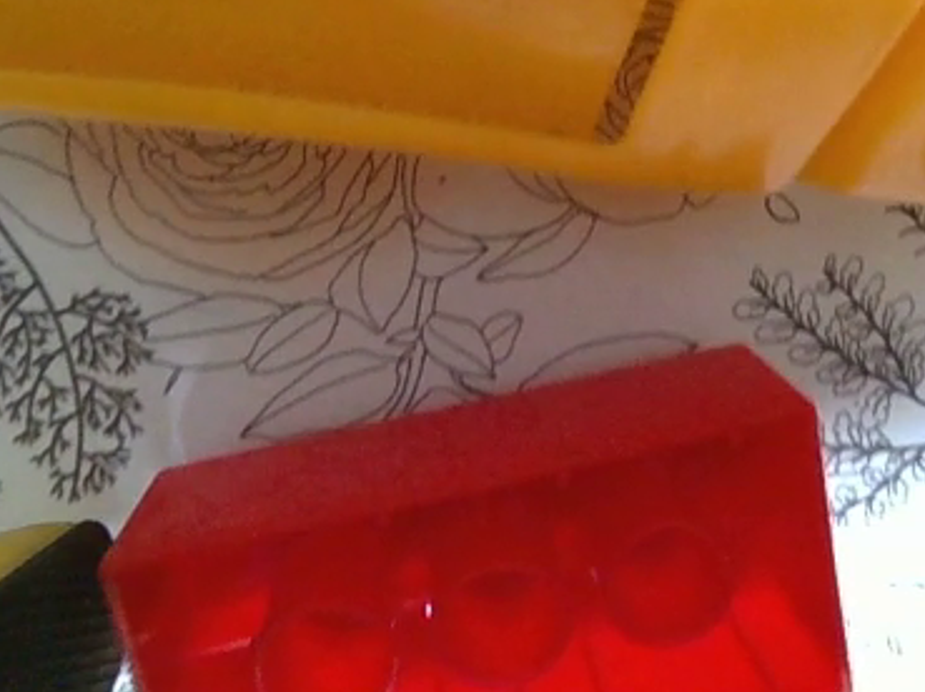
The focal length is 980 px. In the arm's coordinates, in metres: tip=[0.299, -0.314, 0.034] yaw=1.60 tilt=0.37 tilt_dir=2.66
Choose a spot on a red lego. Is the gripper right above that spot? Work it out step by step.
Red lego: pixel (495, 567)
Where the gripper would land: (581, 564)
Error right in the picture ≈ -0.009 m
Error up in the picture ≈ 0.003 m
Picture right, in the arm's axes = (cos(yaw), sin(yaw)) = (cos(1.60), sin(1.60)) = (-0.029, 1.000)
Picture up, in the arm's axes = (-sin(yaw), cos(yaw)) = (-1.000, -0.029)
Move = error right * picture right + error up * picture up = -0.009 * (-0.029, 1.000) + 0.003 * (-1.000, -0.029) = (-0.003, -0.009) m
Target = tip + move = (0.299, -0.314) + (-0.003, -0.009) = (0.296, -0.323) m
Distance to move = sqrt((-0.003)^2 + (-0.009)^2) = 0.009 m
Lined up (within 0.02 m)? 0.009 < 0.02, so yes
